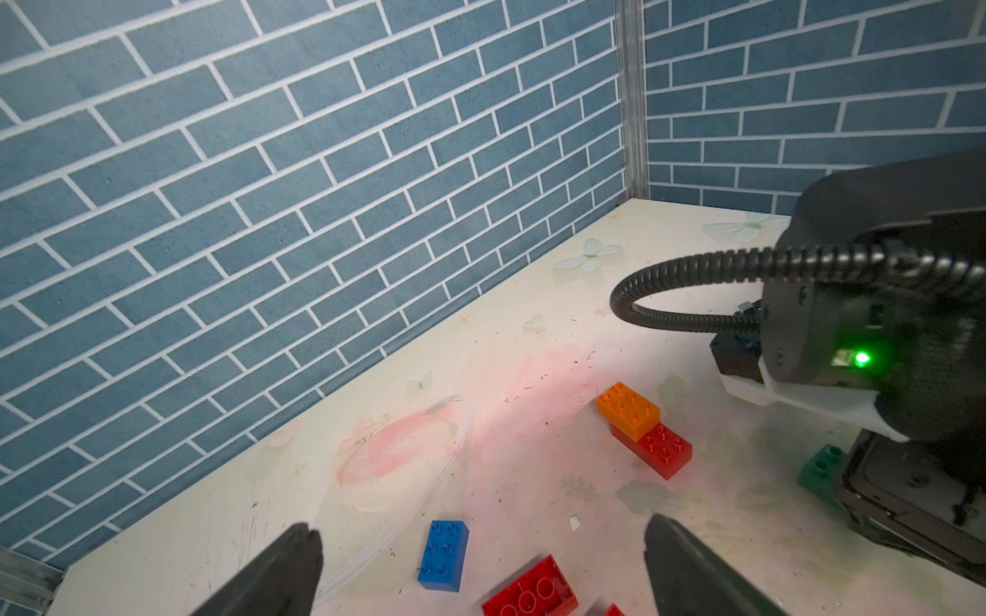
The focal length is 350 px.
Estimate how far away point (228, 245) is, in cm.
45.5
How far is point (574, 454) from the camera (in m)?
0.348
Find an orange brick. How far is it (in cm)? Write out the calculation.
Position in the image: (624, 407)
Edge pixels: (616, 427), (639, 395)
Apparent span = sqrt((639 - 616)^2 + (427 - 395)^2) = 39 px
Actual span ≈ 3.5 cm
Distance = focal length * actual span / apparent span = 350 * 3.5 / 39 = 31.4 cm
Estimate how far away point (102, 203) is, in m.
0.388
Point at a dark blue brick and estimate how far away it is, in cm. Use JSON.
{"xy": [860, 110], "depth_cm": 43.5}
